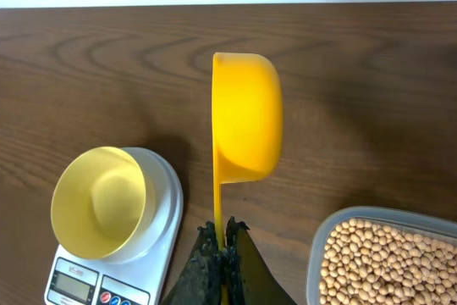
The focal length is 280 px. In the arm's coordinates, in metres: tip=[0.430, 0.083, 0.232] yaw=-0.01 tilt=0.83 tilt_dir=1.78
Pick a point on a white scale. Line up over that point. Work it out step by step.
White scale: pixel (86, 282)
Spot straight below the gripper: (265, 258)
Error right in the picture ≈ -0.217 m
Error up in the picture ≈ -0.029 m
Picture right, in the arm's axes = (cos(yaw), sin(yaw)) = (cos(-0.01), sin(-0.01)) = (1.000, -0.010)
Picture up, in the arm's axes = (-sin(yaw), cos(yaw)) = (0.010, 1.000)
Move = error right × picture right + error up × picture up = -0.217 × (1.000, -0.010) + (-0.029) × (0.010, 1.000) = (-0.217, -0.027) m
Goal = tip + move = (0.430, 0.083) + (-0.217, -0.027) = (0.213, 0.056) m
Length of the move = √((-0.217)² + (-0.027)²) = 0.219 m
Lined up to begin with (within 0.02 m)? 0.219 ≥ 0.02, so no
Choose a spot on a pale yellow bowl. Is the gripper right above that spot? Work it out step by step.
Pale yellow bowl: pixel (101, 207)
Spot straight below the gripper: (265, 258)
Error right in the picture ≈ -0.193 m
Error up in the picture ≈ 0.056 m
Picture right, in the arm's axes = (cos(yaw), sin(yaw)) = (cos(-0.01), sin(-0.01)) = (1.000, -0.010)
Picture up, in the arm's axes = (-sin(yaw), cos(yaw)) = (0.010, 1.000)
Move = error right × picture right + error up × picture up = -0.193 × (1.000, -0.010) + 0.056 × (0.010, 1.000) = (-0.192, 0.058) m
Goal = tip + move = (0.430, 0.083) + (-0.192, 0.058) = (0.238, 0.141) m
Length of the move = √((-0.192)² + 0.058²) = 0.201 m
Lined up (within 0.02 m)? 0.201 ≥ 0.02, so no
